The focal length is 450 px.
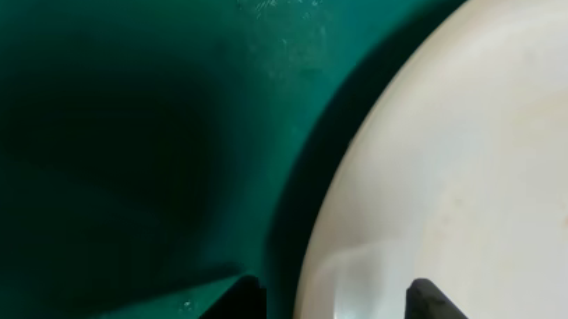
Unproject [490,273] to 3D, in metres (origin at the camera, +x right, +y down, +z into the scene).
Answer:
(0.053, 0.029, 0.112)

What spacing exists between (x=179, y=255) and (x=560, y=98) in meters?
0.099

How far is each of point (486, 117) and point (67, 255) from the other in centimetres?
9.7

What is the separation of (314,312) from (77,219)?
0.054 meters

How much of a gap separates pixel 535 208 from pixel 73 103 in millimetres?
110

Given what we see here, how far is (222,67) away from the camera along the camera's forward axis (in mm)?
98

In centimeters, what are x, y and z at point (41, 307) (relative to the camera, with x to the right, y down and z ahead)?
(-5.0, 3.1, 10.2)

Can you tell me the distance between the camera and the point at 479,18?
0.317ft

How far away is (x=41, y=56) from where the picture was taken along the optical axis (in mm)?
92

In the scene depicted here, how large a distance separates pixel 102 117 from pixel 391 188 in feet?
0.206

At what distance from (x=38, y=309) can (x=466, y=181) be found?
0.098 meters

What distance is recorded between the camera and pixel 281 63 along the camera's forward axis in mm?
100

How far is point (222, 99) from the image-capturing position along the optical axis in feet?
0.327

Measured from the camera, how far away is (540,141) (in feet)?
0.350

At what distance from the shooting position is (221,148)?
4.01 inches

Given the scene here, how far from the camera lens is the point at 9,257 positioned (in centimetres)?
9.9

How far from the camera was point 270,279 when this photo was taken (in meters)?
0.110

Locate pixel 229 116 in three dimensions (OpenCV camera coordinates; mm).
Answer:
(-12, -10, 101)
